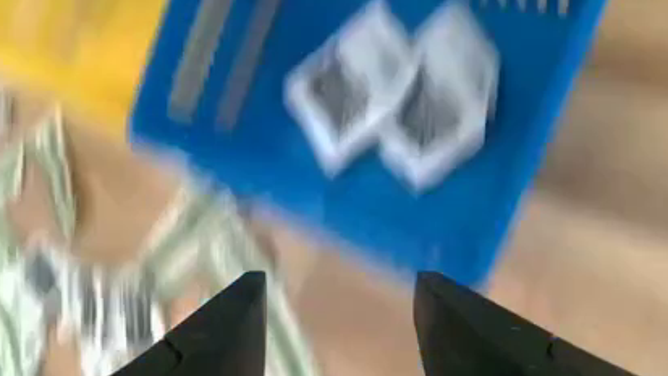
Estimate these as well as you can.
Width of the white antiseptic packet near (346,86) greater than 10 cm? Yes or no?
No.
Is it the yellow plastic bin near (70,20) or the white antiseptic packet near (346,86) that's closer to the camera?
The white antiseptic packet.
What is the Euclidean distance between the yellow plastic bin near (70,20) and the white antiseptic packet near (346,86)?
Around 20.0 cm.
